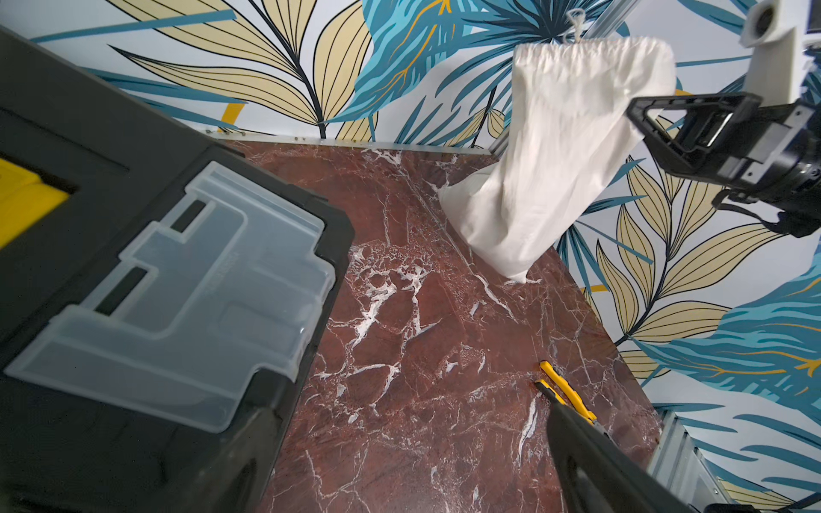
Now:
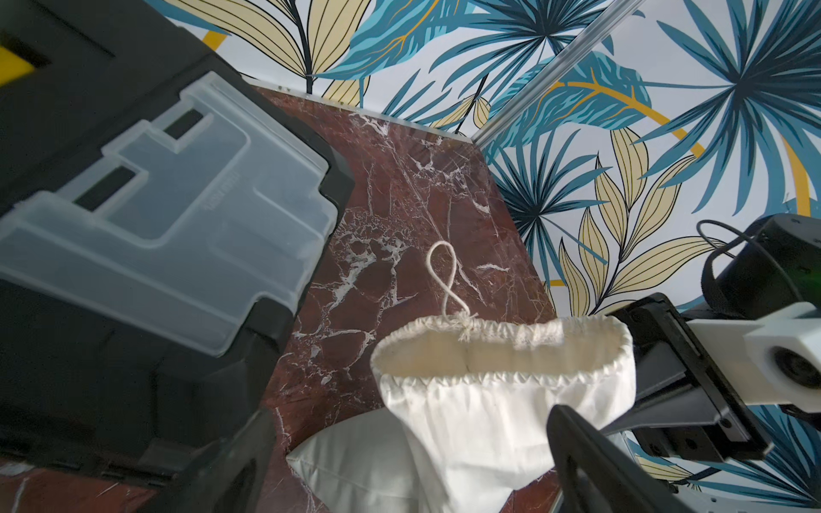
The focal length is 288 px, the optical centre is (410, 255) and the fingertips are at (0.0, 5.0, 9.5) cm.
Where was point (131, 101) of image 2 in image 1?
[143, 205]
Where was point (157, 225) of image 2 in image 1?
[165, 316]
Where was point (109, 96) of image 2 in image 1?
[125, 206]
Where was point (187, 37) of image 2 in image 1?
[191, 136]
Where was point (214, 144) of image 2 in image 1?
[215, 229]
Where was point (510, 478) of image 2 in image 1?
out of view
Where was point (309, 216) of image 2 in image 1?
[306, 279]
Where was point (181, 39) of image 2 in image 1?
[185, 139]
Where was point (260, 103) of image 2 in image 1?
[258, 179]
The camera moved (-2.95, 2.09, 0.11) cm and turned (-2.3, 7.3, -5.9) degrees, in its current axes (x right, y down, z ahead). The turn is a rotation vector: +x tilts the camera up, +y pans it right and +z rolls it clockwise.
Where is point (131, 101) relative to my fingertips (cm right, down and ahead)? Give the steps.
Same point in image 1: (143, 205)
Lens distortion: small
With the camera's turn undone = (143, 205) rotated by (2.3, -7.3, 5.9) degrees = (70, 151)
Parallax in x = 70 - 131 = -61 px
Pixels from centre = 70 - 410 = -340 px
Depth = (focal length * move right - pixels from centre * move ahead) / parallax = (288 * (-2.95) - (-340) * 0.11) / (-61) = (-849.6 - (-37.4)) / (-61) = -812.2 / (-61) = 13.3 cm
Right of the camera ~ -12.9 cm
Down from the camera ~ -6.7 cm
Offset = (right, down, depth) - fingertips = (-12.9, -6.7, 13.3) - (0.0, 5.0, 9.5) = (-12.9, -11.7, 3.8) cm
Would closing now pinch that exact spot? no
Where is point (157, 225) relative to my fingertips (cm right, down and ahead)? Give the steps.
Same point in image 1: (165, 316)
Lens distortion: small
With the camera's turn undone = (165, 316) rotated by (2.3, -7.3, 5.9) degrees = (90, 281)
Parallax in x = 90 - 157 = -67 px
Pixels from centre = 90 - 410 = -320 px
Depth = (focal length * move right - pixels from centre * move ahead) / parallax = (288 * (-2.95) - (-320) * 0.11) / (-67) = (-849.6 - (-35.2)) / (-67) = -814.4 / (-67) = 12.2 cm
Right of the camera = (x - centre x) * depth / focal length = (157 - 410) * 12.2 / 288 = -10.7 cm
Down from the camera = (y - centre y) * depth / focal length = (225 - 255) * 12.2 / 288 = -1.3 cm
Offset = (right, down, depth) - fingertips = (-10.7, -1.3, 12.2) - (0.0, 5.0, 9.5) = (-10.7, -6.3, 2.7) cm
Would closing now pinch that exact spot? no
